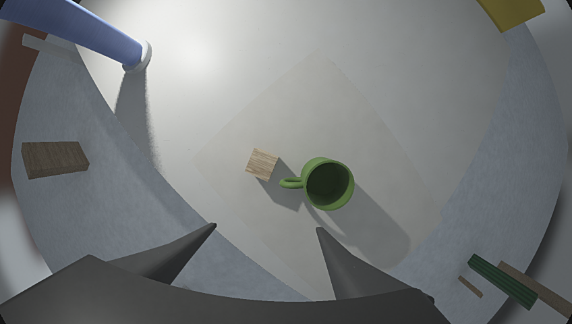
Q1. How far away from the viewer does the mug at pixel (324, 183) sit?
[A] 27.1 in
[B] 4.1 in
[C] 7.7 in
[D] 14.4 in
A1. D

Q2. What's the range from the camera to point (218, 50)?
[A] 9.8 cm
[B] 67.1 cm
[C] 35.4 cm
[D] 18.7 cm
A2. C

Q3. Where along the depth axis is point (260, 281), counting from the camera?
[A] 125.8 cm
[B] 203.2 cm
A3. A

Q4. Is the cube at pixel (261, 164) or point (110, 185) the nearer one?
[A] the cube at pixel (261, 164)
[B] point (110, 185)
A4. A

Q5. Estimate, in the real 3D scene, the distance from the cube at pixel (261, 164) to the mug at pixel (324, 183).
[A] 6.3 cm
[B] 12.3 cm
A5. B

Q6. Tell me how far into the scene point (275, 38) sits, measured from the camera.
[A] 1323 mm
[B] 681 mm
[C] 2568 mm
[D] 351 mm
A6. D

